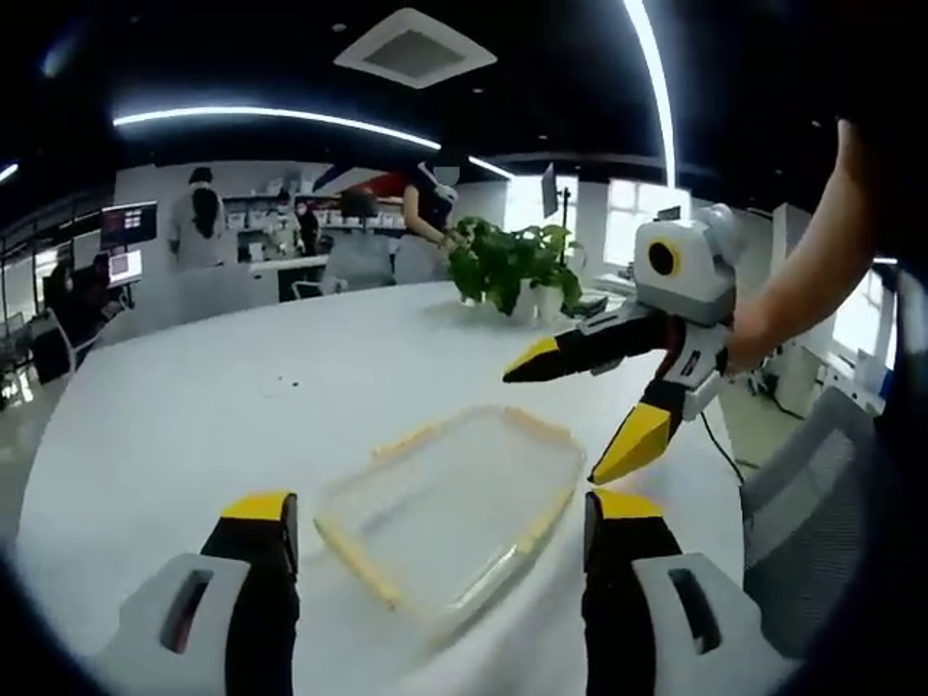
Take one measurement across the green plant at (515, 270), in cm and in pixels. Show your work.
Actual span ~ 21.2 cm
Edges: (511, 314), (519, 231)
Span in the image = sqrt((519 - 511)**2 + (314 - 231)**2) = 83 px
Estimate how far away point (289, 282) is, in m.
2.514
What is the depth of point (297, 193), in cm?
405.3
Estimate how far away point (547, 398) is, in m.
0.428
